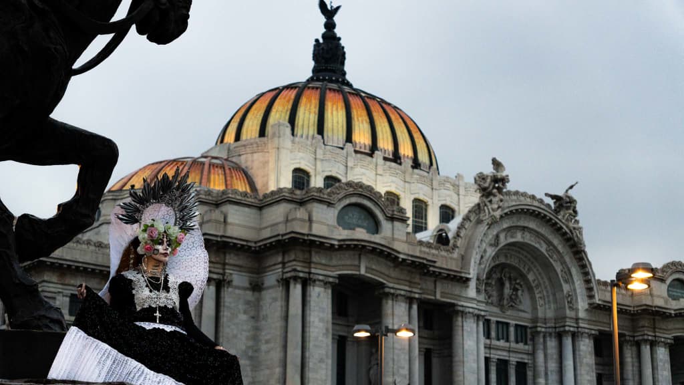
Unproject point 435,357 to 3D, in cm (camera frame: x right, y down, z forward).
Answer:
(467, 825, 5188)

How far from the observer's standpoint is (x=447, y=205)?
66.3 meters

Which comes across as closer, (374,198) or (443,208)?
(374,198)

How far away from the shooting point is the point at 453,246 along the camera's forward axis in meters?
51.4

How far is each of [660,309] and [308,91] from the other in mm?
24521

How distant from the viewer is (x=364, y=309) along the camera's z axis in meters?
48.8

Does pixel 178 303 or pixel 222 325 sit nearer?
pixel 178 303

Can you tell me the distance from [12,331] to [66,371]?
1.54ft

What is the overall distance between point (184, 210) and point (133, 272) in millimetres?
841

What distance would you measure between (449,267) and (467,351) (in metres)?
4.17

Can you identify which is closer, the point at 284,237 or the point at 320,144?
the point at 284,237

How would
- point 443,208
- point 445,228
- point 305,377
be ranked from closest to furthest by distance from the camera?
point 305,377 → point 445,228 → point 443,208

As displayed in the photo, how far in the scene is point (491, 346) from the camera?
178ft

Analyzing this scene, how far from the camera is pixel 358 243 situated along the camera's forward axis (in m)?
44.9

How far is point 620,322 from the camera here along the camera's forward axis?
59.4 m

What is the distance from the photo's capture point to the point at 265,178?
56469 millimetres

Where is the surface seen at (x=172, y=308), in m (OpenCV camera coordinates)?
(-1.45, 0.99, 8.84)

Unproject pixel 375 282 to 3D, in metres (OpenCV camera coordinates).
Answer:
(1.48, 4.02, 46.28)

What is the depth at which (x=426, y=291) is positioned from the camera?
163 ft

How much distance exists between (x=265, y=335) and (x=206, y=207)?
21.0 ft

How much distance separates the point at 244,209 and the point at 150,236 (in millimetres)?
37724

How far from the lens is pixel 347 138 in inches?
2474

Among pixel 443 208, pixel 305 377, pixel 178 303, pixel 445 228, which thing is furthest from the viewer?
pixel 443 208
